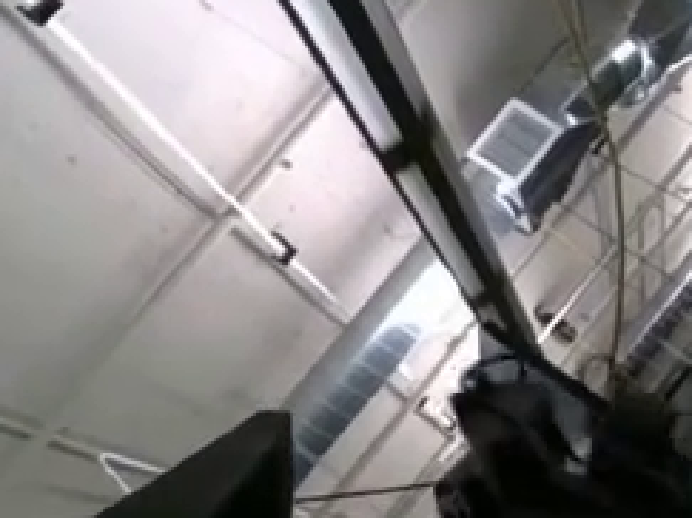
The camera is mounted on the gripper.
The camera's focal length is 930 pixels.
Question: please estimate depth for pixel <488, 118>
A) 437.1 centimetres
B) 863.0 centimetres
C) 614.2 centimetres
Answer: A) 437.1 centimetres

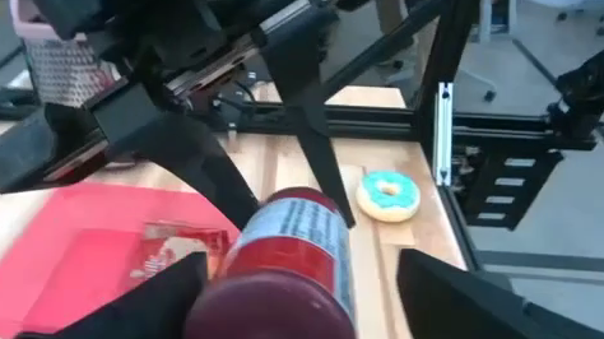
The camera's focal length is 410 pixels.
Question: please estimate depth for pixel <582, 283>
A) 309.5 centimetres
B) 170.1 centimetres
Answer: B) 170.1 centimetres

